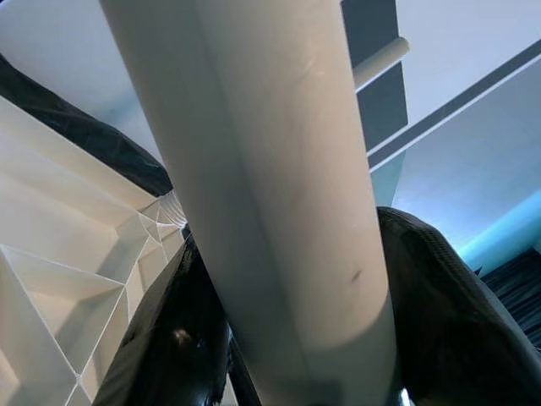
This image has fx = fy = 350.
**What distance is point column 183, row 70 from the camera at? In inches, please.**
It's about 2.1 in away.

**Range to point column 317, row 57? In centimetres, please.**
Roughly 5.4 cm from the viewpoint.

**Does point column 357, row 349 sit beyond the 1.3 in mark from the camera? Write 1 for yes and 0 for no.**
1

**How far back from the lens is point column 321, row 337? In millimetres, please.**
Estimated at 61 mm.

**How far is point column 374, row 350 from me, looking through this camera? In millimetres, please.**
Estimated at 64 mm.

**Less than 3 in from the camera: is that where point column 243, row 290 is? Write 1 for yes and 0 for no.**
1

